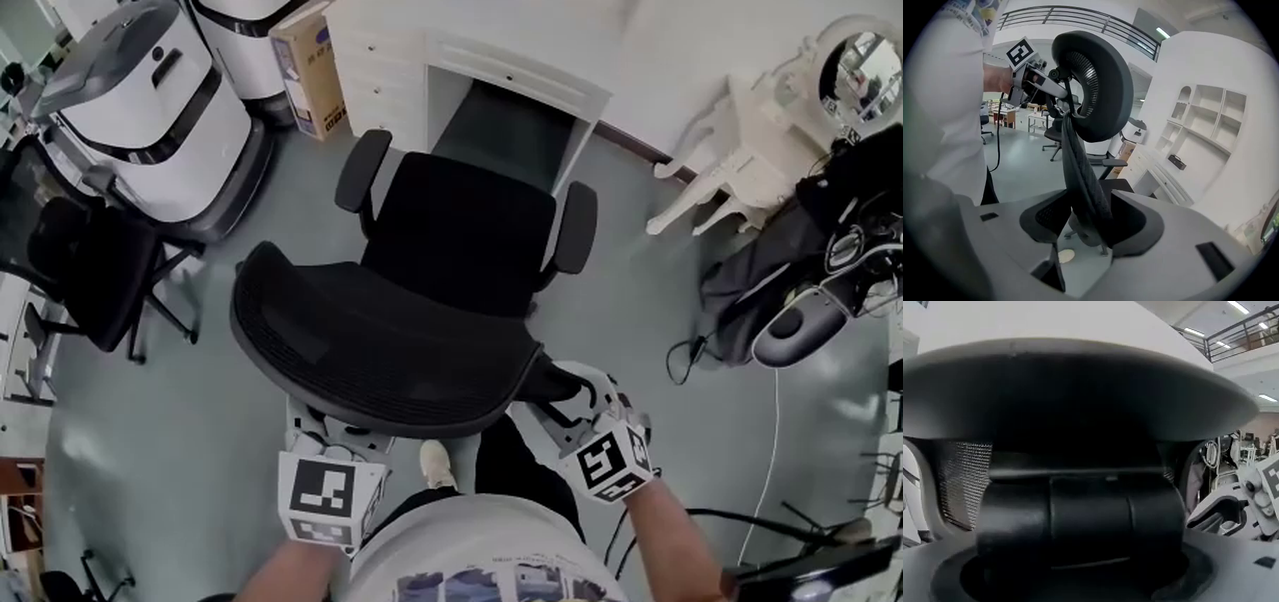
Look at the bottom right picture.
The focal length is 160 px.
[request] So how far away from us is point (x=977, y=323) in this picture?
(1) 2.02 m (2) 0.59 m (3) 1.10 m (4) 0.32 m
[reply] (3)
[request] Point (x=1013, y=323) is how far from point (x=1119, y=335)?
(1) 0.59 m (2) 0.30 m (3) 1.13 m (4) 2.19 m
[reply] (3)
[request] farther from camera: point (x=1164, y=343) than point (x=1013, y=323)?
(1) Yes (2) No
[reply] (1)
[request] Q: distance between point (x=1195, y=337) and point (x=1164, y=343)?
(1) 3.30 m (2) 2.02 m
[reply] (1)
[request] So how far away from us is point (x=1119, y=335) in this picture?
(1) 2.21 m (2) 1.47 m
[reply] (2)
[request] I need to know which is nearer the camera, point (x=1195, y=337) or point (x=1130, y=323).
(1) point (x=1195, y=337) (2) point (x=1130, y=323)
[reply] (2)
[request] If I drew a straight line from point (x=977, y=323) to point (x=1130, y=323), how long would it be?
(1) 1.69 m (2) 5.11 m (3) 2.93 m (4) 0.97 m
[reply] (1)
